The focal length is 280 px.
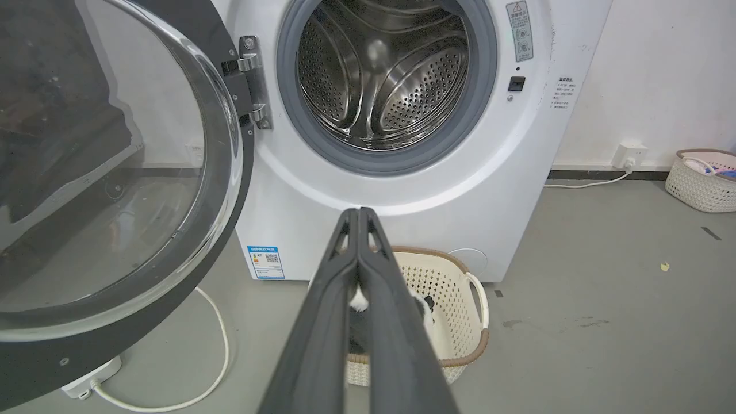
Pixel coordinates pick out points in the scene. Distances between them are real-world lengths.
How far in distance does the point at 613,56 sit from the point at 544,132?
28.74 inches

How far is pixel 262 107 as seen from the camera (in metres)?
0.447

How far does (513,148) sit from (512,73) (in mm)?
120

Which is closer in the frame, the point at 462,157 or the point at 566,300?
the point at 462,157

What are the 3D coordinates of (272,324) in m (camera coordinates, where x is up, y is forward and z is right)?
(-0.272, 0.613, -0.203)

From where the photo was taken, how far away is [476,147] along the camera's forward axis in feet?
1.613

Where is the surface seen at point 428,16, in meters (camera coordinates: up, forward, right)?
(0.438, 0.659, 0.151)

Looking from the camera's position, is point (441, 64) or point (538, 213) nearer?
point (441, 64)

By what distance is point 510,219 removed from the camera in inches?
21.94

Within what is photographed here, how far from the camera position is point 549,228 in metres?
0.877

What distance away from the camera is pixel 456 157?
504 mm

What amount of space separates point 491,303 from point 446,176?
1.155 feet

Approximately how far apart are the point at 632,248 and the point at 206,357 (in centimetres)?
115.0

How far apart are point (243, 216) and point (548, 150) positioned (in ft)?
1.887

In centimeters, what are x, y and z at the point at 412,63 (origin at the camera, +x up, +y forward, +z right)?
(35.8, 72.9, 12.3)

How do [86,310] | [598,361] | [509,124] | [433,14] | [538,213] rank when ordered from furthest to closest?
[538,213] > [433,14] > [598,361] > [509,124] > [86,310]

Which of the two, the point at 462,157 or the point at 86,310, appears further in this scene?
the point at 462,157

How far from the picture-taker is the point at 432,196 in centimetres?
54.6

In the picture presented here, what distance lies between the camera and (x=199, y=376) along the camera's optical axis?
0.525 meters

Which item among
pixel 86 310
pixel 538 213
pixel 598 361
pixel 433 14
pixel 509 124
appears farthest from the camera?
pixel 538 213

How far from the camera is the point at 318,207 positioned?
54.9cm

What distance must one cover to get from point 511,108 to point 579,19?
5.59 inches

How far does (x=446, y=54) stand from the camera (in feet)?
2.348
